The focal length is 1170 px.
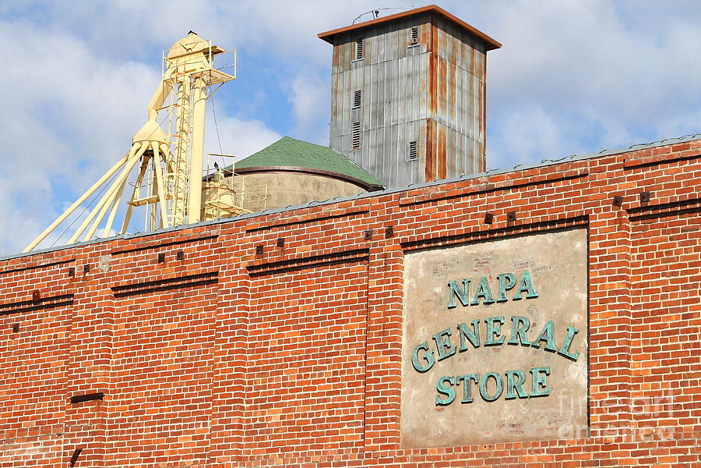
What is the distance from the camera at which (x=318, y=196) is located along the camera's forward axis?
36.3m

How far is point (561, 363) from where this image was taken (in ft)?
53.2

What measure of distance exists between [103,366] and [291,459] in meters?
4.38

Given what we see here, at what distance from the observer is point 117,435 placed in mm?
20391

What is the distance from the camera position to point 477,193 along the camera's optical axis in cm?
1761

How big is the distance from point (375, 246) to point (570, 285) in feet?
11.2

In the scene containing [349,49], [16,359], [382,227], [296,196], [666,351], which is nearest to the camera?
[666,351]

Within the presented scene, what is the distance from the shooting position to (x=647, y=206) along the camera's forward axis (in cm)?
1598

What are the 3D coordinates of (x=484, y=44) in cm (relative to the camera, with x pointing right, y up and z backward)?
(506, 714, -4406)

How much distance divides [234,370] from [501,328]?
483 centimetres

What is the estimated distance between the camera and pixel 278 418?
18.8 metres

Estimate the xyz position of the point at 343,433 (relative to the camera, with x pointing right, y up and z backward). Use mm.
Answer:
(-101, -3051, -17938)

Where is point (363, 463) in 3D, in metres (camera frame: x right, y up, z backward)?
(0.19, -3.44, -17.55)

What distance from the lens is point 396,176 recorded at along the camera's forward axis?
4100 cm

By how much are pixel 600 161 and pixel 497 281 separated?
2292 mm

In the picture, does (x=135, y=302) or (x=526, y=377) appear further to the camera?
(x=135, y=302)

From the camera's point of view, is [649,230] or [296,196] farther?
[296,196]

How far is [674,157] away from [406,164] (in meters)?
25.3

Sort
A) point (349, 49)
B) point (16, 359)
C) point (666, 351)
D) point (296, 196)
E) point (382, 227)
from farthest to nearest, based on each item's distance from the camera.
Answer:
1. point (349, 49)
2. point (296, 196)
3. point (16, 359)
4. point (382, 227)
5. point (666, 351)

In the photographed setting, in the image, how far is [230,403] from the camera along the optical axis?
1912 cm

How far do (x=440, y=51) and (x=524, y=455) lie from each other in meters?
27.5

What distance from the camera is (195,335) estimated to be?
20.1 metres
